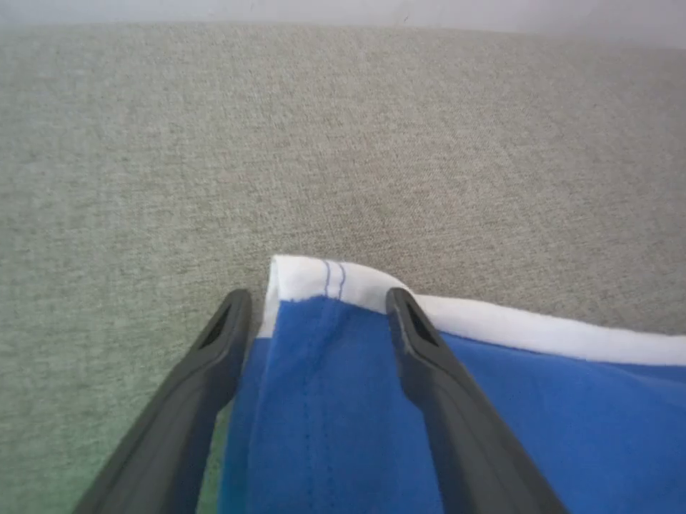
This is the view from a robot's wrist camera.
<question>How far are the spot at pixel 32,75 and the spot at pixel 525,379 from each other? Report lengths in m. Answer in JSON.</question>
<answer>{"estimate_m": 0.242}</answer>
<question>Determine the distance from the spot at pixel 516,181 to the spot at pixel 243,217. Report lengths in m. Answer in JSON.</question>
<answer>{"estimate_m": 0.133}</answer>
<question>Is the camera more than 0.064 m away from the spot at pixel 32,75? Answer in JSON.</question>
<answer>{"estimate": true}</answer>
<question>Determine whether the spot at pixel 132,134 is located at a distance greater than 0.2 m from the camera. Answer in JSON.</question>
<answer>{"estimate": false}</answer>
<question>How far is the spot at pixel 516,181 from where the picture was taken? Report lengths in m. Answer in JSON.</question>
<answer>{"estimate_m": 0.177}</answer>
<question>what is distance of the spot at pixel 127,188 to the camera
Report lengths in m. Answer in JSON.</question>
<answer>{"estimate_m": 0.130}</answer>
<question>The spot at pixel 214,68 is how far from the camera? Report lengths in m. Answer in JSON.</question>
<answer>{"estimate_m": 0.173}</answer>
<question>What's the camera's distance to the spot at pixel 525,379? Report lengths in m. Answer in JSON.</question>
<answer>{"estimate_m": 0.123}</answer>
